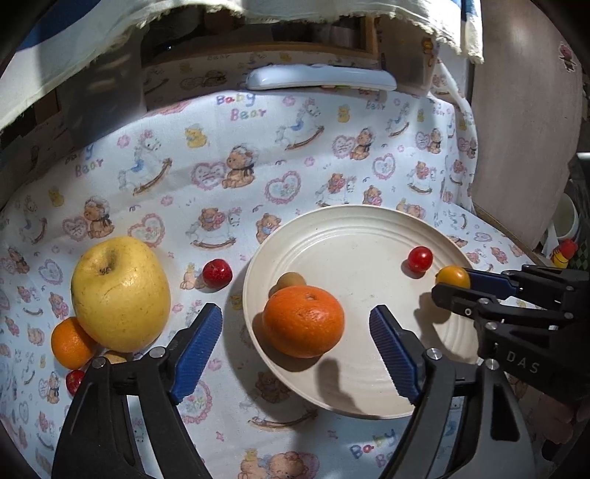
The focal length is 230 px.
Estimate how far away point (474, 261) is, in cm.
20.8
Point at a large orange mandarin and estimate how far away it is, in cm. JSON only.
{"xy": [302, 318], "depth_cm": 11.7}
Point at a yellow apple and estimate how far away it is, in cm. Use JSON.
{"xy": [120, 283], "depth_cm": 11.2}
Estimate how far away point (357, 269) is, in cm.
19.0
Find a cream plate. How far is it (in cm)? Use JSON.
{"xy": [349, 250], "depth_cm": 20.6}
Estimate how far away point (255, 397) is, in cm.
12.1
